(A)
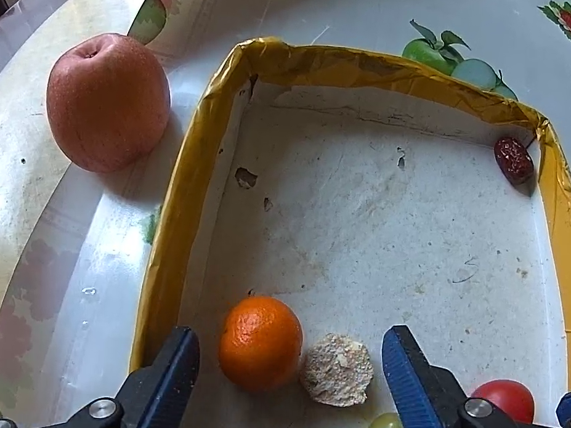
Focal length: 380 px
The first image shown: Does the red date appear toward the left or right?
Right
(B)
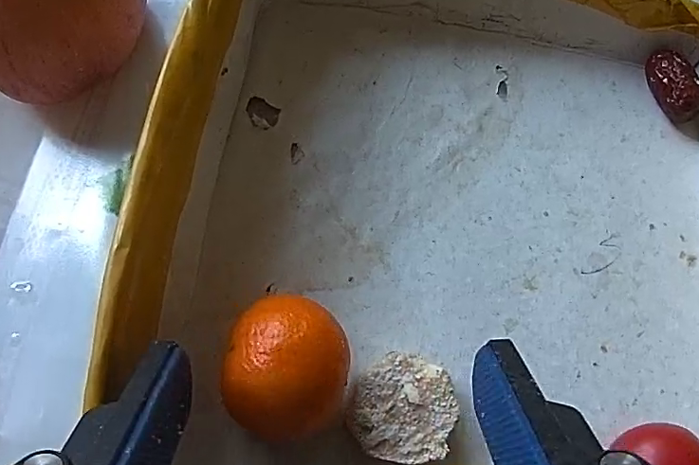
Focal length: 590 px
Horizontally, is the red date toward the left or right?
Right
